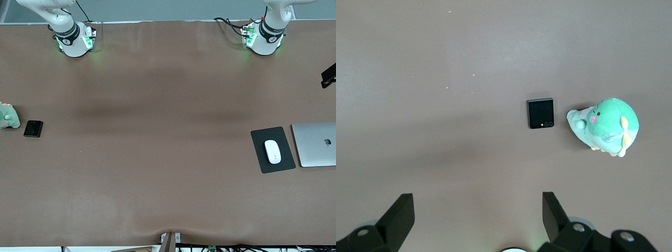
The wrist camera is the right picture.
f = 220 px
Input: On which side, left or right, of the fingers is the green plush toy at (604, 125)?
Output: Right
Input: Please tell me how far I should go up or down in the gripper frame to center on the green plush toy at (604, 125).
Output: Up 7 millimetres
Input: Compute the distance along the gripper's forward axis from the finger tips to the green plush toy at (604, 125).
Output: 308 millimetres
